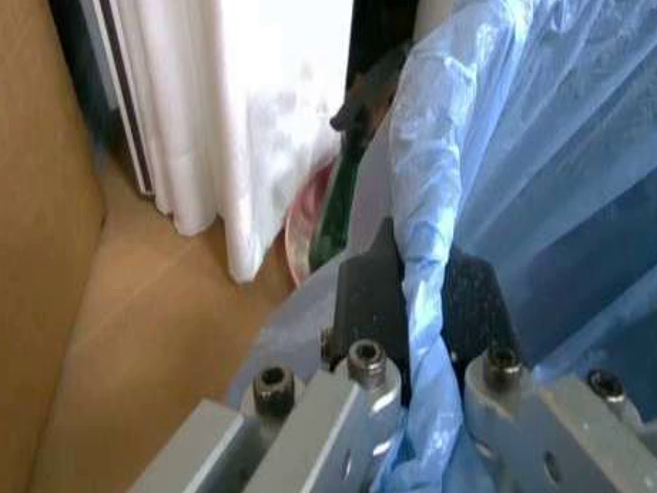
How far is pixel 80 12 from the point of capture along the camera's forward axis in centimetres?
58.3

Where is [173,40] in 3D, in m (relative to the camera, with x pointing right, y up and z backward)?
(-0.138, 0.139, -0.427)

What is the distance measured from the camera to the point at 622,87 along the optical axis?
16.5 centimetres

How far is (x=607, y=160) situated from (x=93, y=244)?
20.72 inches

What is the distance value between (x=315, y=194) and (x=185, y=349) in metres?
0.21

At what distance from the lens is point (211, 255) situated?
57.2 cm

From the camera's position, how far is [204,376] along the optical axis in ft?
1.66

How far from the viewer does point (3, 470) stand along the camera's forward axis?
0.40 meters

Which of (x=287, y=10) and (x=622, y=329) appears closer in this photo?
(x=622, y=329)

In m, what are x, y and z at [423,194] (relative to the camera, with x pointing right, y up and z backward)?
(0.022, 0.009, -0.102)

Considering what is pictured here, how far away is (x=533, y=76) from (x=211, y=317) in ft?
1.46

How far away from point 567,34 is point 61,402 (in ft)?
1.67

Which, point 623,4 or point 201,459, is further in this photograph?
point 623,4

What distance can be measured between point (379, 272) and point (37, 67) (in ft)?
1.38

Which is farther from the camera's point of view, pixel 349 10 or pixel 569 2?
pixel 349 10

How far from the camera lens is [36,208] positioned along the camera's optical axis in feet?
1.41

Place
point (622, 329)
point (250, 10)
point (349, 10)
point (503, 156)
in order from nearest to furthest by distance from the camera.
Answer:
point (503, 156) → point (622, 329) → point (250, 10) → point (349, 10)

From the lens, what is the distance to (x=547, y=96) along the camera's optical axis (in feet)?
0.53

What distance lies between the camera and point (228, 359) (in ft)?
1.69

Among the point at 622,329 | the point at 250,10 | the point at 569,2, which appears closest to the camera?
the point at 569,2

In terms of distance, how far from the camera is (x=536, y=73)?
0.507 ft

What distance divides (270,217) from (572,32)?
42.8cm

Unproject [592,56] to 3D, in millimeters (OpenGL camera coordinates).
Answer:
(95, 51, -157)
